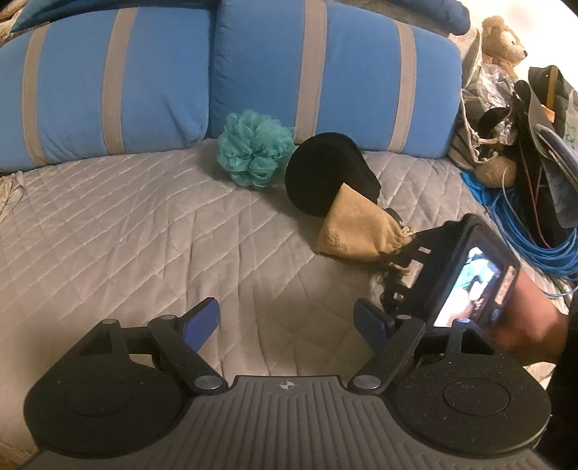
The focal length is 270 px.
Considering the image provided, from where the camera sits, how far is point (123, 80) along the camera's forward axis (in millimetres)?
360

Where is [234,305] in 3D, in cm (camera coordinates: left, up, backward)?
(5.6, -6.9, -27.9)

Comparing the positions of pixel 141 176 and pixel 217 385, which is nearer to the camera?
pixel 217 385

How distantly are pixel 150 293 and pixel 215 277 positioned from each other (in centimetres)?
8.0

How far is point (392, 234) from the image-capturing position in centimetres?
34.8

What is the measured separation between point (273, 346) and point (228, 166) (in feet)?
0.895

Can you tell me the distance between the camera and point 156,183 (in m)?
0.403

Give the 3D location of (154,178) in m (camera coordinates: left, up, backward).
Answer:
(0.228, 0.106, -0.412)

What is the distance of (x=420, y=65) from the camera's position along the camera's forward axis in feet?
1.461

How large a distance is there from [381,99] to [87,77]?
1.940ft

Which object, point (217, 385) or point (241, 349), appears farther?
point (241, 349)

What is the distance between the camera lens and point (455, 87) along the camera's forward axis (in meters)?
0.482

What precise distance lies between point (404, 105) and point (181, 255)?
52.7cm

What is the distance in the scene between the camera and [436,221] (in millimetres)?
415

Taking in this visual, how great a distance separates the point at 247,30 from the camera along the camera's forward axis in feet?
1.248

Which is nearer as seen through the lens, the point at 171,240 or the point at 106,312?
the point at 106,312

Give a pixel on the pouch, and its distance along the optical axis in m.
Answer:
[357, 231], 0.344 m

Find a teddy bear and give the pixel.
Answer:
(502, 32)

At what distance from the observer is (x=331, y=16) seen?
0.386 m
